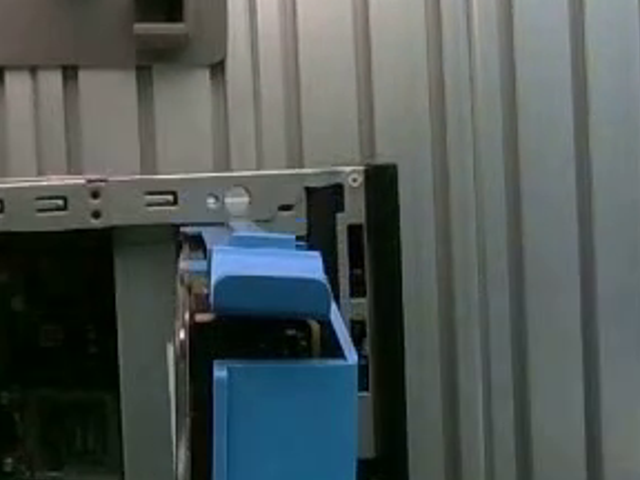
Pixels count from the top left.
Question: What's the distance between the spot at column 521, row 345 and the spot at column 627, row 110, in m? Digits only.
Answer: 0.143

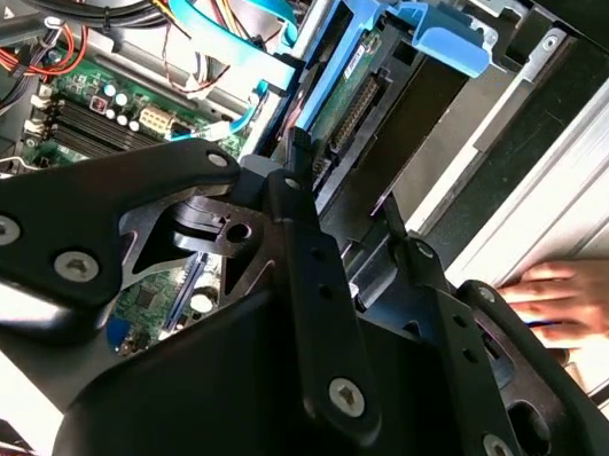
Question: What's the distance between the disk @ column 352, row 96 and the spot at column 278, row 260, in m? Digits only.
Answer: 0.071

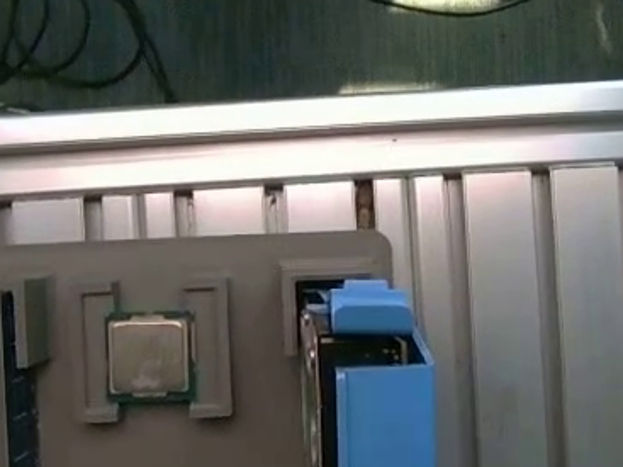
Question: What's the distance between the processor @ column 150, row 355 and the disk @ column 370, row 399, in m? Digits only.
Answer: 0.159

